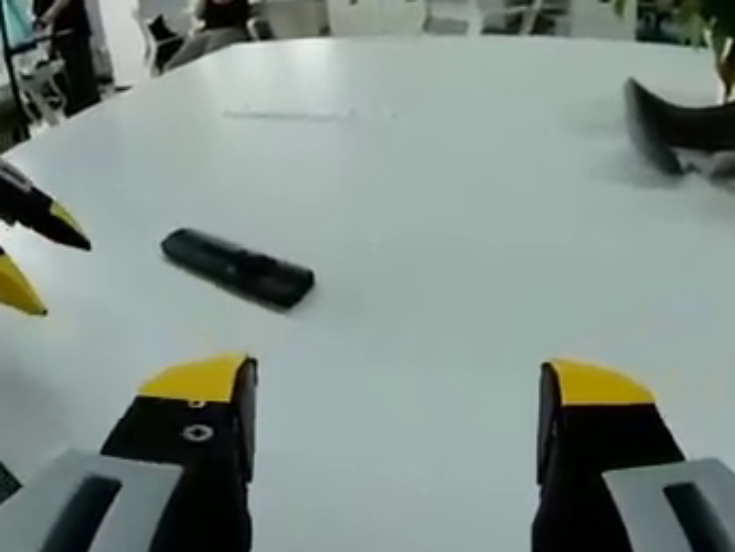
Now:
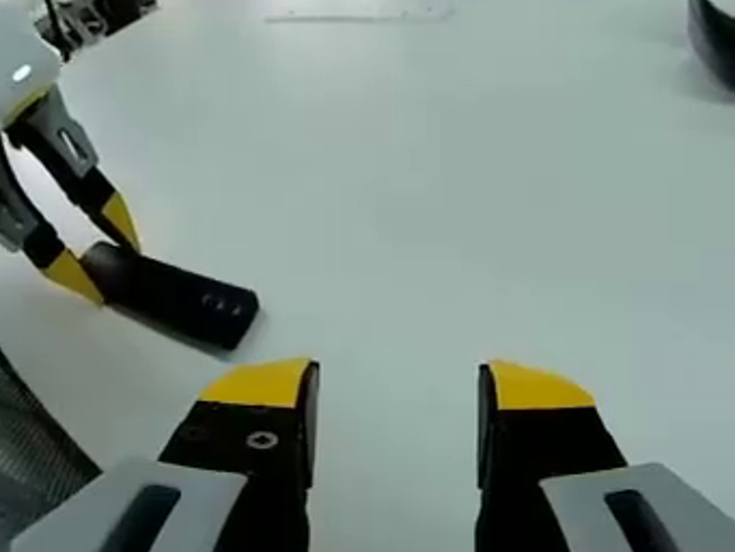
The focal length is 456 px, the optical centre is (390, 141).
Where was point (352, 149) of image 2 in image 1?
[303, 245]
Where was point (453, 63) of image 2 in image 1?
[400, 161]
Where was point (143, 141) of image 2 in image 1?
[104, 227]
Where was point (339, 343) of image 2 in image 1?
[294, 423]
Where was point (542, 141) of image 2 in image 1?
[482, 235]
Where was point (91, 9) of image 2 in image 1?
[51, 84]
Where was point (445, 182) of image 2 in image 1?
[390, 276]
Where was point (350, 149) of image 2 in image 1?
[301, 245]
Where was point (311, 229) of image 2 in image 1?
[266, 320]
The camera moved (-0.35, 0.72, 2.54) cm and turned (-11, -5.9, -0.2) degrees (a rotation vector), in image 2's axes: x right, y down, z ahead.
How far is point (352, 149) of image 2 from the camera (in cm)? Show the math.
Match in image 1: (303, 245)
Lens distortion: small
Without the rotation = (303, 245) rotated by (11, 5.9, 0.2) degrees = (352, 155)
Disparity in y = 155 − 149 = 6 px, too small to triangulate
Depth by eye ≈ 35.0 cm
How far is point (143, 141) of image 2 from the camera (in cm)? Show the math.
Match in image 1: (104, 227)
Lens distortion: too large to triangulate
Depth by eye ≈ 41.3 cm
